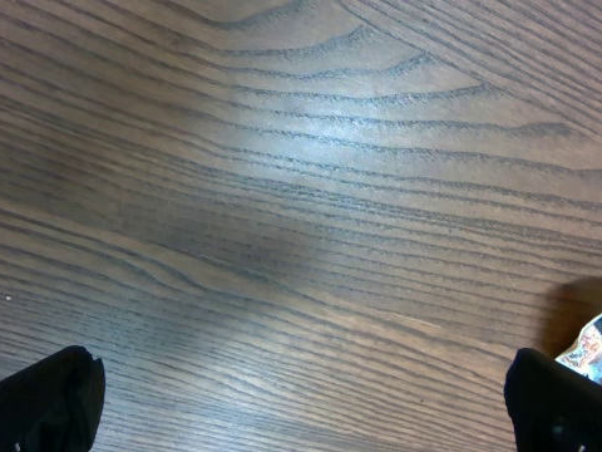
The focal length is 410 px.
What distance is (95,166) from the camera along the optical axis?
0.168 metres

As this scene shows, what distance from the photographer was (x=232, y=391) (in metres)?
0.204

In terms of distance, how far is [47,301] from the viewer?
17.7cm

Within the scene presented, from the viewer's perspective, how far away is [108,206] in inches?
6.81

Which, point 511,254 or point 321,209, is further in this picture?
point 511,254

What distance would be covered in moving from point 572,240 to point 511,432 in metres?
0.120

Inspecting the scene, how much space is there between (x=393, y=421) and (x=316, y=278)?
98 mm

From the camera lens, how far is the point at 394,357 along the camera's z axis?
0.217 metres

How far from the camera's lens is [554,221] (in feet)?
0.713

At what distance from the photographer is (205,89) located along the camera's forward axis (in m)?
0.170

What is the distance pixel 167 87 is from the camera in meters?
0.167

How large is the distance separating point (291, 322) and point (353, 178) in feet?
0.249

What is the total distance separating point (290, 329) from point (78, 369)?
126 mm

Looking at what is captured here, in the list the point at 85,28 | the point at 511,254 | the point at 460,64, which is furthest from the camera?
the point at 511,254

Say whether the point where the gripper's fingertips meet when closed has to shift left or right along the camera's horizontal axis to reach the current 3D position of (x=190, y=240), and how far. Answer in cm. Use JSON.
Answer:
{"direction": "left", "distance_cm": 4.7}

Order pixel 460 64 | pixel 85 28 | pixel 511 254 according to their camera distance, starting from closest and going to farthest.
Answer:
1. pixel 85 28
2. pixel 460 64
3. pixel 511 254

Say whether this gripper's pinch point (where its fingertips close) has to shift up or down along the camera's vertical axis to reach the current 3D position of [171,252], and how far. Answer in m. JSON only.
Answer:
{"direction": "up", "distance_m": 0.022}

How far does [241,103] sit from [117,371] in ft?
0.449

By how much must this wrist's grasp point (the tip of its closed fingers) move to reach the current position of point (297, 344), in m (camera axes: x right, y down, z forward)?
(0.002, 0.026, 0.110)

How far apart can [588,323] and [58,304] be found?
267mm

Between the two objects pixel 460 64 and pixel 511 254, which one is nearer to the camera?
pixel 460 64

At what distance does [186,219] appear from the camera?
181mm

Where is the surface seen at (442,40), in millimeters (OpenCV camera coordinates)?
(64, -83, 185)

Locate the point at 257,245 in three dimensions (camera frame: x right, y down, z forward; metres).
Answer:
(-0.020, 0.009, 0.189)

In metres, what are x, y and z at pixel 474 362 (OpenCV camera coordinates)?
(0.096, 0.076, 0.228)

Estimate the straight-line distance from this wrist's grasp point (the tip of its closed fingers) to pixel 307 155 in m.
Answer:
0.111
